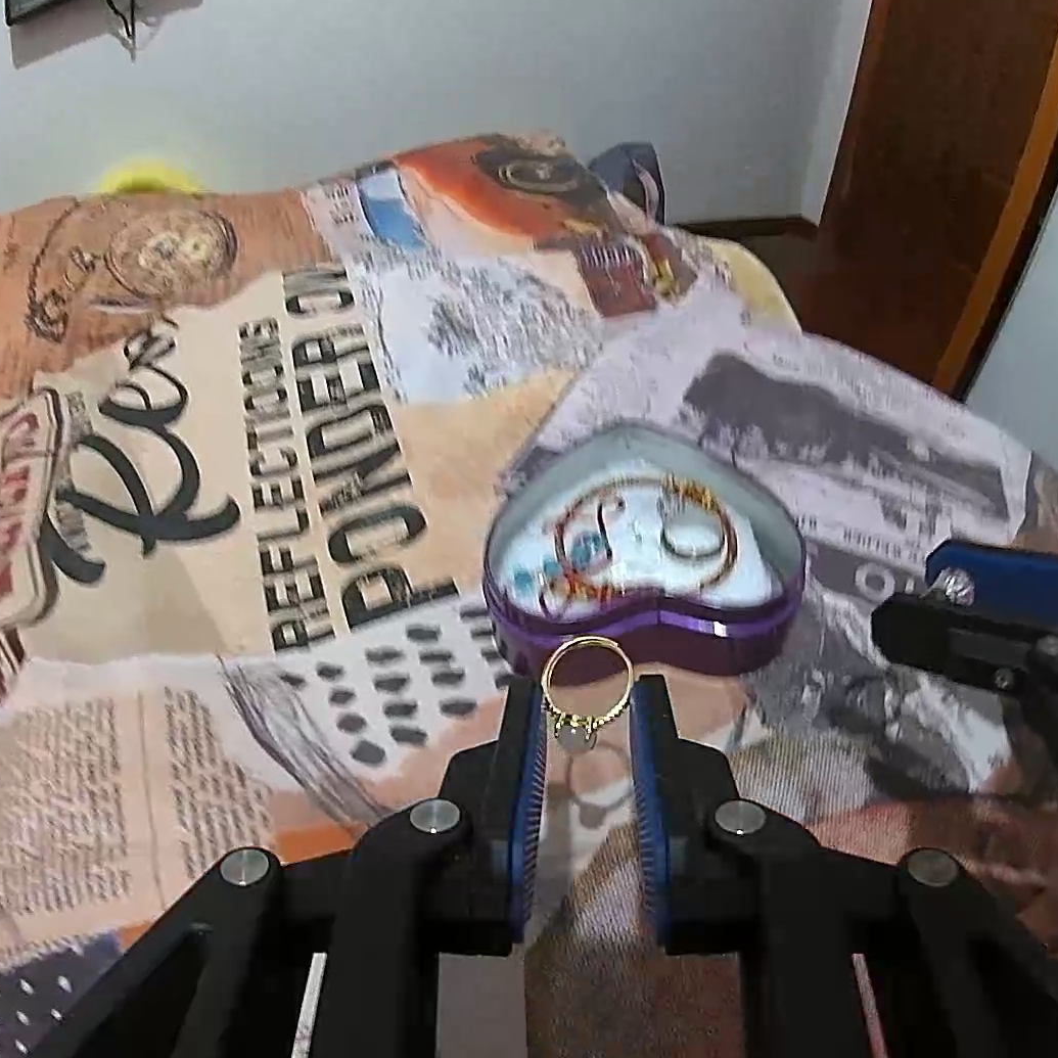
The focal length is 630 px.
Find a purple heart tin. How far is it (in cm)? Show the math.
Pixel: (700, 635)
Edges: (483, 550), (804, 548)
Size in pixels = √((804 - 483)² + (550 - 548)²) = 321 px
Real size ≈ 10.1 cm
Distance from the camera = focal length · real size / size in pixels = 630 · 10.1 / 321 = 19.8 cm
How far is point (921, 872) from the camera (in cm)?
6.3
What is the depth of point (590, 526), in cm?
21.4
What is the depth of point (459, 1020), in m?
0.108
